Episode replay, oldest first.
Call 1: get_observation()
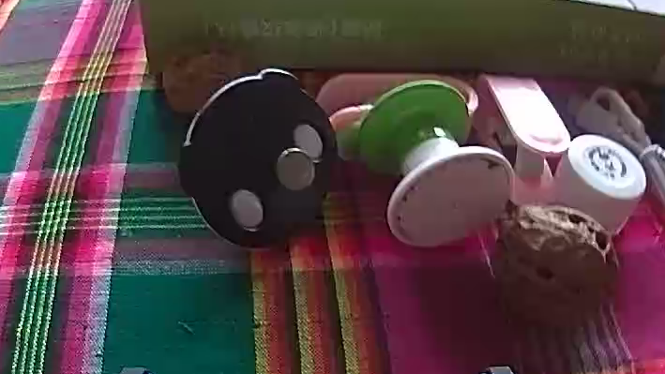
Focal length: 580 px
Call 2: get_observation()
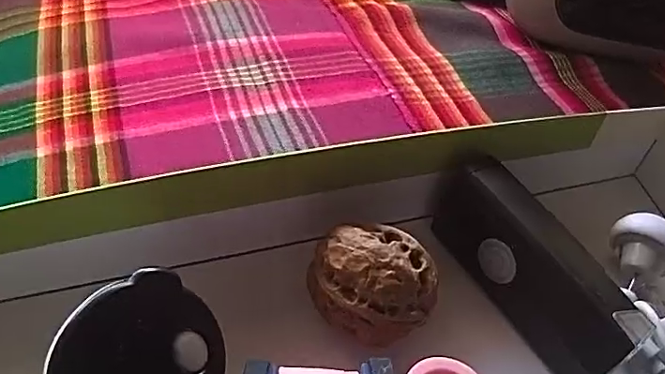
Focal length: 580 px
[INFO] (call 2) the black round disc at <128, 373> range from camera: 4.3 in
